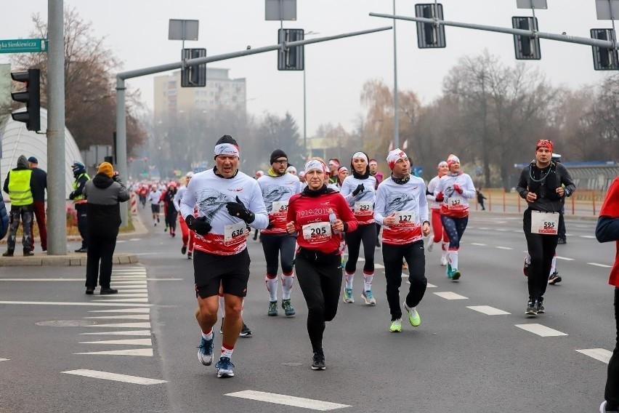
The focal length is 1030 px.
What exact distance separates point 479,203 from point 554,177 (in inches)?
2137

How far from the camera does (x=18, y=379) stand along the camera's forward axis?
26.0 ft

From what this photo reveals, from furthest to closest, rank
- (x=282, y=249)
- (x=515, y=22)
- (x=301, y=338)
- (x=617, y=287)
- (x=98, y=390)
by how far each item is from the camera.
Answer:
1. (x=515, y=22)
2. (x=282, y=249)
3. (x=301, y=338)
4. (x=98, y=390)
5. (x=617, y=287)

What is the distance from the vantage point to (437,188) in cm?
1783

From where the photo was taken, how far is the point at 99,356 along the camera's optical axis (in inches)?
357

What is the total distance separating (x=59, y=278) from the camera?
17.0 metres

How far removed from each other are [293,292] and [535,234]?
432cm

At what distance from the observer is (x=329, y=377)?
320 inches

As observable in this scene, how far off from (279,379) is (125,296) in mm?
6763

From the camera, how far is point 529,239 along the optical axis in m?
11.8

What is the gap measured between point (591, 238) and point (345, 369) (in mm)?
20440

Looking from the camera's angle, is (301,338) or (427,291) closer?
(301,338)

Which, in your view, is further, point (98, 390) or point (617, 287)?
point (98, 390)

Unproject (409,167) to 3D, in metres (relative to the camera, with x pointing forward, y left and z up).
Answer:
(11.19, -1.09, 0.42)

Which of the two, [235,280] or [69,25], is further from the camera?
[69,25]

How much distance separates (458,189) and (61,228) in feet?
26.2

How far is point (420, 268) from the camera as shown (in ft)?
35.2

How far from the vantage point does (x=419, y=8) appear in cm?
2659

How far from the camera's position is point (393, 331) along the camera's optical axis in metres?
10.7

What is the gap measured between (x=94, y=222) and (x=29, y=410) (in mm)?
7660

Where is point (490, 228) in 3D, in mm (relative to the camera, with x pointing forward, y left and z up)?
(35750, -6311, -771)

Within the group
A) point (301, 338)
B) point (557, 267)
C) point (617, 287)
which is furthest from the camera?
point (557, 267)

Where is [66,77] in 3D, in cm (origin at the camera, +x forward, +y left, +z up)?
(6625, 1568, 832)
